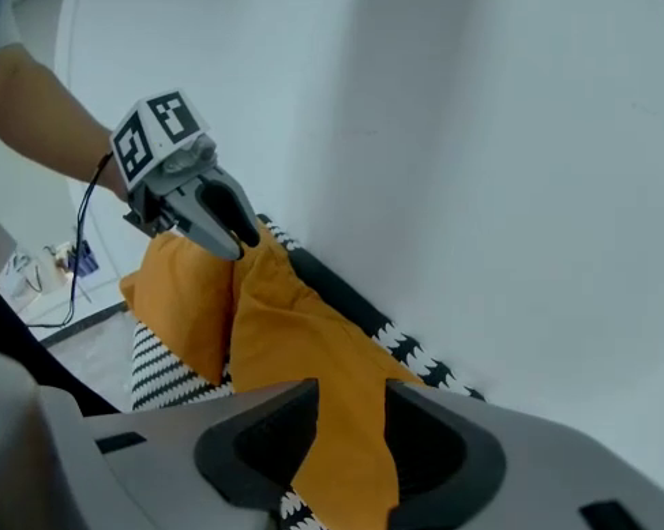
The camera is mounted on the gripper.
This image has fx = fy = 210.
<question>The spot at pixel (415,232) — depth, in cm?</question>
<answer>roughly 27.9 cm</answer>
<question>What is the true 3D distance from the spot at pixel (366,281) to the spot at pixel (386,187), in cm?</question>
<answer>roughly 19.1 cm</answer>
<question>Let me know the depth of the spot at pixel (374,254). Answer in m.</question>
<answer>roughly 0.369 m</answer>
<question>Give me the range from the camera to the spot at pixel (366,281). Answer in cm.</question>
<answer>roughly 41.2 cm</answer>
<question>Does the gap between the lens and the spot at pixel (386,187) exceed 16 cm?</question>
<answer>yes</answer>
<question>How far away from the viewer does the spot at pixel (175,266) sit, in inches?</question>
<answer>roughly 23.0 in</answer>
